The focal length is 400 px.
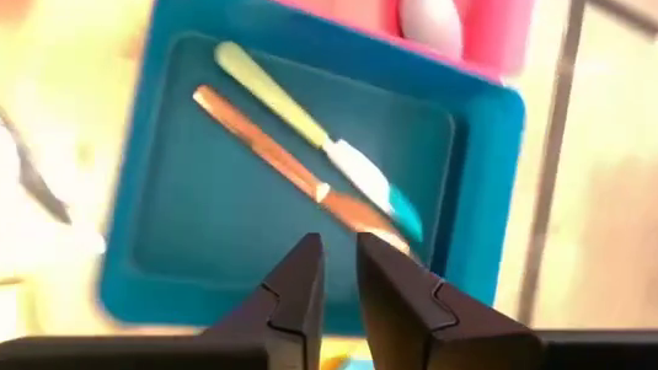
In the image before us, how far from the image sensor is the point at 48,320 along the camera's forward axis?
0.238 meters

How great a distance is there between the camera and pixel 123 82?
0.252 m

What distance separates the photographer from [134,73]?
0.837ft

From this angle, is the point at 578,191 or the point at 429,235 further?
the point at 578,191

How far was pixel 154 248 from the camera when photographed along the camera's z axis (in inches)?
10.31

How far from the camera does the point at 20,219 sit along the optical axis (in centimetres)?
23.2

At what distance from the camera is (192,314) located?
9.32 inches

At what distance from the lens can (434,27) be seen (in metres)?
0.318

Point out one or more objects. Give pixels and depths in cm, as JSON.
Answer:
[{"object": "yellow handle", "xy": [276, 95], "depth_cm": 28.6}, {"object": "orange handle", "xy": [263, 145], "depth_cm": 28.6}]

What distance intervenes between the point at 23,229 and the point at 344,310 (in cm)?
22.3

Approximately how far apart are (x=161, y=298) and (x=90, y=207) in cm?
7.4

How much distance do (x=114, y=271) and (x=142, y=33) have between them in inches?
6.08

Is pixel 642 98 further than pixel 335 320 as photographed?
Yes

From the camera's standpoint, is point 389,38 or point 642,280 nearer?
point 389,38

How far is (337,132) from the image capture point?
0.311 metres

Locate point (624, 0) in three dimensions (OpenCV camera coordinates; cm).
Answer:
(31.6, -19.8, 44.1)

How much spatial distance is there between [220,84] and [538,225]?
1.055 ft

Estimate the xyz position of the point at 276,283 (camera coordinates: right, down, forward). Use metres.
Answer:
(-0.010, 0.018, 0.075)
